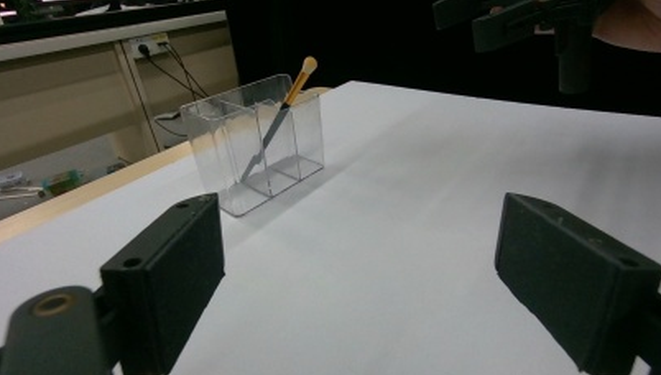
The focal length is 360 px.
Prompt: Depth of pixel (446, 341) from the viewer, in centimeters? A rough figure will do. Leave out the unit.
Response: 22

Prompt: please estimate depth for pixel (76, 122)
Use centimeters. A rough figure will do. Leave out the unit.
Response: 143

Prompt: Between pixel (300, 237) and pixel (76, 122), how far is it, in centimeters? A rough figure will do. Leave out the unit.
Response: 153

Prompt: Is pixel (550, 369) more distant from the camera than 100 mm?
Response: Yes

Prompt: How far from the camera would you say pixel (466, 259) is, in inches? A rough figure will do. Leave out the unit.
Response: 11

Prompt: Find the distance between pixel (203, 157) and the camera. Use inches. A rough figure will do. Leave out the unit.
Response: 13

